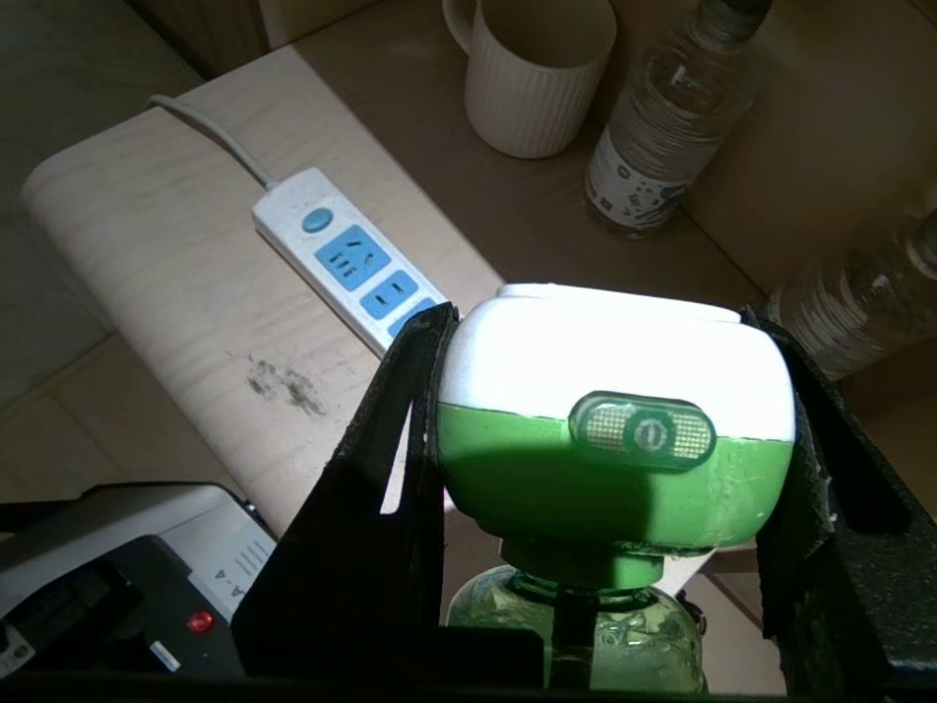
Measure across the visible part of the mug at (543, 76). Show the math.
Real span ≈ 9.3 cm
Endpoints: (466, 76), (601, 76)
Span in pixels = 601 - 466 = 135 px
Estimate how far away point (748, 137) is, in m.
0.39
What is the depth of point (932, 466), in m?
0.29
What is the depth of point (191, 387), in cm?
37.6
